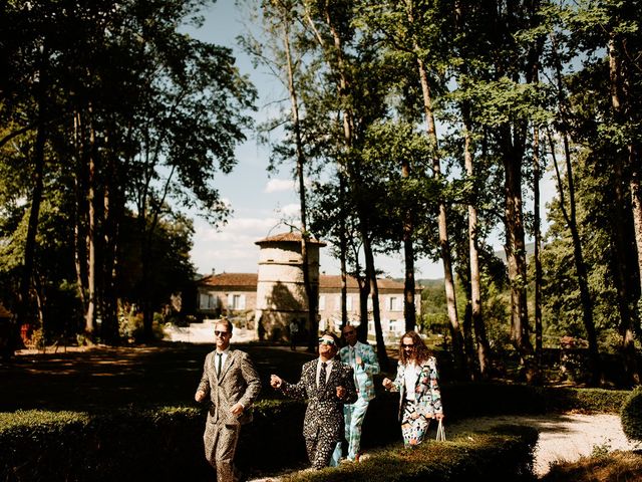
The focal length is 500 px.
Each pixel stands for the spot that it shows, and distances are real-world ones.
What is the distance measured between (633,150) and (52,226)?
29.1 m

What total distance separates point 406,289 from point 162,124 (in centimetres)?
1235

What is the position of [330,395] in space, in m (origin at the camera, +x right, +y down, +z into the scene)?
(0.10, 1.69, 5.47)

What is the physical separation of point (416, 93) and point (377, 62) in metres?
1.96

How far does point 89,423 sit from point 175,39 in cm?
1789

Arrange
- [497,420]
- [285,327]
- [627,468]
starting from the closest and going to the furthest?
[627,468] → [497,420] → [285,327]

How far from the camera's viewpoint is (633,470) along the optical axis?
634 cm

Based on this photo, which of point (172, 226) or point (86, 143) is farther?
point (172, 226)

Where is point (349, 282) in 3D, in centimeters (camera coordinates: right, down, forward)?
(374, 545, 6538)

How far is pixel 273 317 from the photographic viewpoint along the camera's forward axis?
35719 millimetres

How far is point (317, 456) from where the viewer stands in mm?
5359

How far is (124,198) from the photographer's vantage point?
26.4 m

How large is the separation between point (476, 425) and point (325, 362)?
8016 mm

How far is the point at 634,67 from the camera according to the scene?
47.4 feet

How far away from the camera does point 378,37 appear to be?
18.6m

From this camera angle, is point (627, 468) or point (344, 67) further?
point (344, 67)

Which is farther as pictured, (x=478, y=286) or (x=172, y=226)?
(x=172, y=226)

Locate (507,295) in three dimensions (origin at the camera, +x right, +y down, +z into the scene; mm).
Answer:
(14821, 4354, 39750)

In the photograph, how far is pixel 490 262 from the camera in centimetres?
2189

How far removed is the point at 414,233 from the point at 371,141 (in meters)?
3.79

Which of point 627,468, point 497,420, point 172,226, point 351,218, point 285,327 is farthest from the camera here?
point 172,226

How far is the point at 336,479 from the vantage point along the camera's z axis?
466 cm

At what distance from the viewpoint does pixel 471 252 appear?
14906 mm
